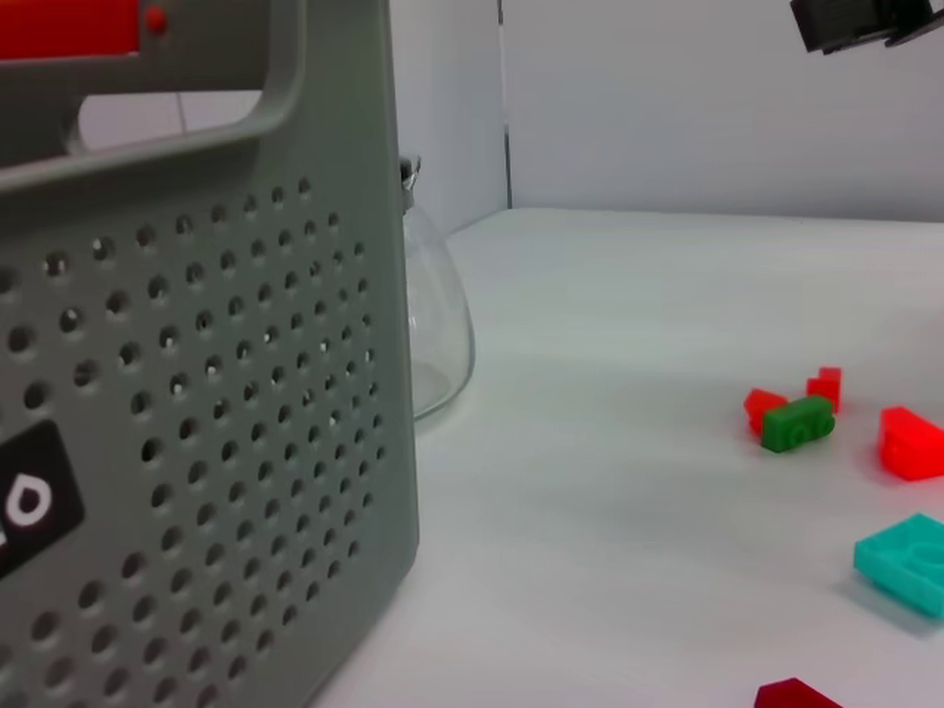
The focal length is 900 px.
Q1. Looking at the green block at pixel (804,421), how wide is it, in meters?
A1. 0.018 meters

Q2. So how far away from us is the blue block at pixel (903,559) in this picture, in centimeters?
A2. About 28.0 centimeters from the camera.

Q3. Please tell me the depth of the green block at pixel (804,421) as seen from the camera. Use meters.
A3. That's 0.371 meters.

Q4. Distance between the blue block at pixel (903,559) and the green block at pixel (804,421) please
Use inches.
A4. My estimate is 3.9 inches.

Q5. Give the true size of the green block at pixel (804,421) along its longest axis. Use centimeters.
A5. Roughly 3.2 centimeters at its longest.

